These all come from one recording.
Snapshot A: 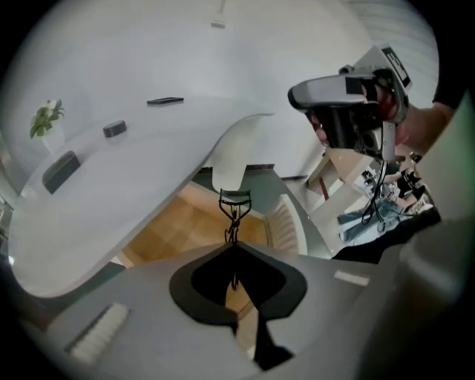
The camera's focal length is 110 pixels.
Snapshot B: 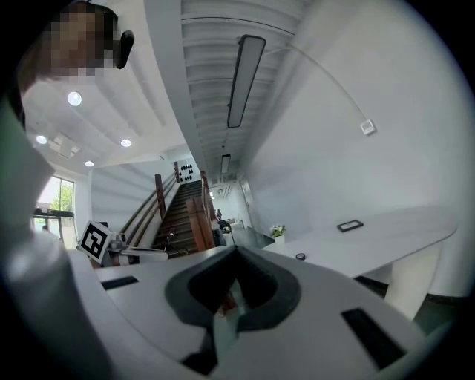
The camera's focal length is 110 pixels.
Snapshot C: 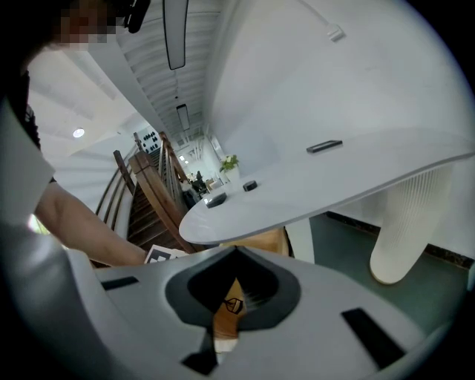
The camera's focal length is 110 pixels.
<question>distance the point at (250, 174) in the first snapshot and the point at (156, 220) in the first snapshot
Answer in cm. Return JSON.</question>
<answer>{"result_cm": 119.2}</answer>
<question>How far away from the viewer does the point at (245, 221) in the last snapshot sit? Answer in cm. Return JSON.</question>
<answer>{"result_cm": 21.5}</answer>
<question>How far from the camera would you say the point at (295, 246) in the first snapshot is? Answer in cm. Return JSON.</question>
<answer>{"result_cm": 15.2}</answer>
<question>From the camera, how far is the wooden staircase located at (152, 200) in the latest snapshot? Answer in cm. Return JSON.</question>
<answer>{"result_cm": 79.8}</answer>
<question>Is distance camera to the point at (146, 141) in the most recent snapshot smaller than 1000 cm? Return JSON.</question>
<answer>{"result": true}</answer>
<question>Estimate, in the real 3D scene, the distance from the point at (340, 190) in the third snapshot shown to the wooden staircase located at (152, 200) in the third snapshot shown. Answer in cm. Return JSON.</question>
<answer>{"result_cm": 110.6}</answer>
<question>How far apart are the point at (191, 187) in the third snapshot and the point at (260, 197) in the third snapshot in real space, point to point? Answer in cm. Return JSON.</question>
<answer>{"result_cm": 240.9}</answer>
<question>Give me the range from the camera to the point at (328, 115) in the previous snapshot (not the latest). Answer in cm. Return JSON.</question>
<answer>{"result_cm": 72.7}</answer>
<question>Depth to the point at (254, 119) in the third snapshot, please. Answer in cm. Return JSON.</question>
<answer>{"result_cm": 122.7}</answer>
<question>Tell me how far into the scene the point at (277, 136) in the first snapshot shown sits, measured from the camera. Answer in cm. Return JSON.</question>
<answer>{"result_cm": 115.3}</answer>
